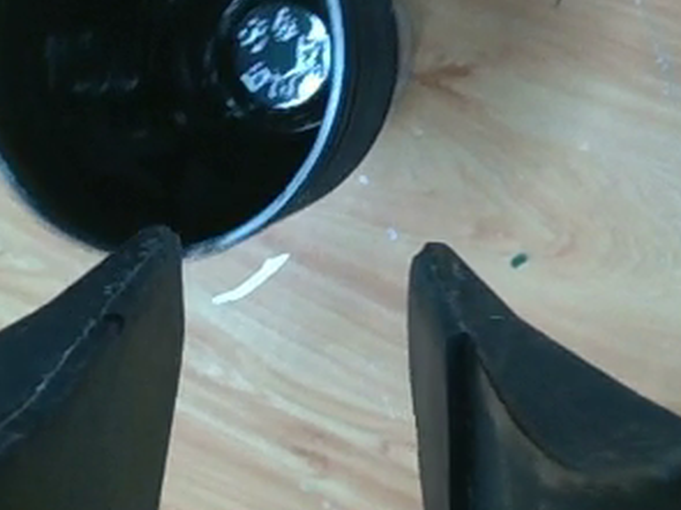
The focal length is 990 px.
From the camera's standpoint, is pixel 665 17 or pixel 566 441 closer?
pixel 566 441

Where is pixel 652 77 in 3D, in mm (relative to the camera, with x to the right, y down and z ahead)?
(99, -57, 312)

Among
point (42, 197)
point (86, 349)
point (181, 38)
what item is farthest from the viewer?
point (181, 38)

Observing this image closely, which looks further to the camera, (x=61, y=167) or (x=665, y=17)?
(x=665, y=17)

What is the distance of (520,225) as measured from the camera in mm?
333

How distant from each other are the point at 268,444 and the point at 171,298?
24.1cm

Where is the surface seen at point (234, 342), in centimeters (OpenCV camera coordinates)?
(-3.9, 3.1, 36.8)

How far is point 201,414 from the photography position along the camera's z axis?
1.237 ft

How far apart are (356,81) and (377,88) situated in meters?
0.028

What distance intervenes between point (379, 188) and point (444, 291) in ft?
0.745

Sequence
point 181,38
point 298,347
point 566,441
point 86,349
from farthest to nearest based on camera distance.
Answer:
point 298,347 → point 181,38 → point 86,349 → point 566,441

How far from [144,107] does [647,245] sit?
0.168 meters

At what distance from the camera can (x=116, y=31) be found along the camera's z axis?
9.89 inches

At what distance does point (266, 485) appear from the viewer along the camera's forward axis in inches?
14.80

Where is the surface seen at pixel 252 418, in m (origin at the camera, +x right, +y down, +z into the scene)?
(-0.032, 0.059, 0.372)

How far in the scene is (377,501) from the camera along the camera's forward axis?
366 mm

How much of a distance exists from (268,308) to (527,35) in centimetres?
13.2

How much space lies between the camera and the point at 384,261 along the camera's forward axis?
1.139 ft

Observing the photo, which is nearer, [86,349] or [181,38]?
[86,349]

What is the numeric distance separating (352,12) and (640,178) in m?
0.148

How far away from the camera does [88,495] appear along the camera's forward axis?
0.097 metres

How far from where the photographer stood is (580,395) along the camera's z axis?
0.088 m

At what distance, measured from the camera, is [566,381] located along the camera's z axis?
91mm
